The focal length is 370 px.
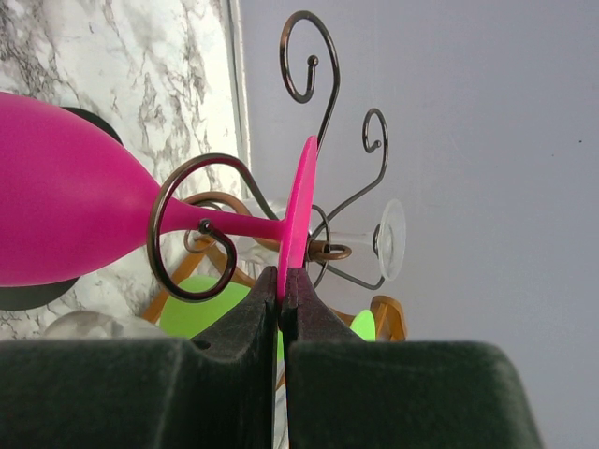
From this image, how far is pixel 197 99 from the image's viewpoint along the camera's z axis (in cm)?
55.4

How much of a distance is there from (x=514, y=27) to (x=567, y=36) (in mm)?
58

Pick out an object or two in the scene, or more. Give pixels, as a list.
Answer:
- magenta wine glass [65,220]
- dark wire wine glass rack [156,253]

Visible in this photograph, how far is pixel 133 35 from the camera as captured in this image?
0.45 m

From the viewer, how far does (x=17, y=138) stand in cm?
11.9

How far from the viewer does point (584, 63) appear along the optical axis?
419 mm

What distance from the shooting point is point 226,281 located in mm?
142

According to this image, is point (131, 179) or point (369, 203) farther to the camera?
point (369, 203)

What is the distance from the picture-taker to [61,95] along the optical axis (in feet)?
1.28

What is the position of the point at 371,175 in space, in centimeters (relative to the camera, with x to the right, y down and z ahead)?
(11.1, -8.1, 58.5)

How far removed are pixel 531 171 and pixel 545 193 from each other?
0.03 m

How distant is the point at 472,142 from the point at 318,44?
0.901ft

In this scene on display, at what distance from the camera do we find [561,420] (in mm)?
542

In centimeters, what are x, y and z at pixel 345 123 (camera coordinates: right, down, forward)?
(7.0, -16.3, 58.3)

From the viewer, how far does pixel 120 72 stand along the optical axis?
44.4cm

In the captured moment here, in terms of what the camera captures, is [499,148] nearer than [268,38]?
Yes

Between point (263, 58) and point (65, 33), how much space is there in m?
0.31

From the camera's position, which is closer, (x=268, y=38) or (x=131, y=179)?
(x=131, y=179)
